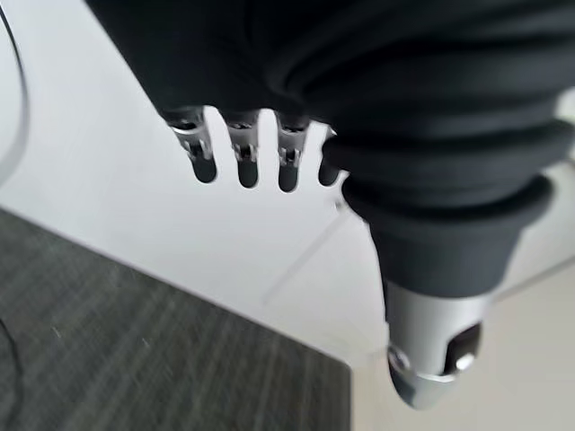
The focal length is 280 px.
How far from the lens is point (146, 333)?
65.9 cm

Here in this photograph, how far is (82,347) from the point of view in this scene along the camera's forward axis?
0.583 m

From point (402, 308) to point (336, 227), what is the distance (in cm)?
49.2

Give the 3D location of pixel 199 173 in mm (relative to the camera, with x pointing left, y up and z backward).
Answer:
(58, 38, -176)

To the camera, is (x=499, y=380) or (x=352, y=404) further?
(x=352, y=404)

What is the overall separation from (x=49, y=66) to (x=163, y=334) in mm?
583

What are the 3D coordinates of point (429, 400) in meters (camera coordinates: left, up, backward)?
(-0.038, -0.046, -0.077)

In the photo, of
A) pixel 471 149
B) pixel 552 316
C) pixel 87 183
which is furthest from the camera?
pixel 87 183

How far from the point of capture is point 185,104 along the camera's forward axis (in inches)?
3.52

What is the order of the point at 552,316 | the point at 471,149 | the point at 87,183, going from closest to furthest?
the point at 471,149, the point at 552,316, the point at 87,183

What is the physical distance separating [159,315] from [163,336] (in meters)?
0.054

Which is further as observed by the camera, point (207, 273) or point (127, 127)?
point (207, 273)

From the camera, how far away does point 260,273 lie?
0.690m

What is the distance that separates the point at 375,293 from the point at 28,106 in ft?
2.684

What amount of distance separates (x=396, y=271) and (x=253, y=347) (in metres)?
0.771

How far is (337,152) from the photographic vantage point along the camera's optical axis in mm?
61

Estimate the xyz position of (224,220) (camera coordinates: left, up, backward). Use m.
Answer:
(0.144, 0.027, -0.604)

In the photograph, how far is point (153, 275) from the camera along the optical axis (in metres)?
0.756

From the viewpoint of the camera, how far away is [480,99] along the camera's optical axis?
0.040m

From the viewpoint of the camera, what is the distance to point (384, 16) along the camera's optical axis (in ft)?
0.132

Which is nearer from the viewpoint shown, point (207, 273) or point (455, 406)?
point (455, 406)

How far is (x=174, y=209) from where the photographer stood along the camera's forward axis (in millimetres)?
615

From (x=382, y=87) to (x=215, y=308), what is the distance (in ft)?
2.628
